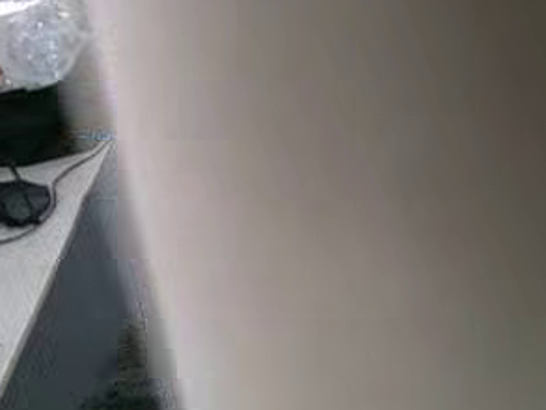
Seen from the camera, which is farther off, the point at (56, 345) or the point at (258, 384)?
The point at (56, 345)
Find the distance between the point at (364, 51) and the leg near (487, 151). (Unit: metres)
0.011 metres
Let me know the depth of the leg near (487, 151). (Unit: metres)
0.049 metres
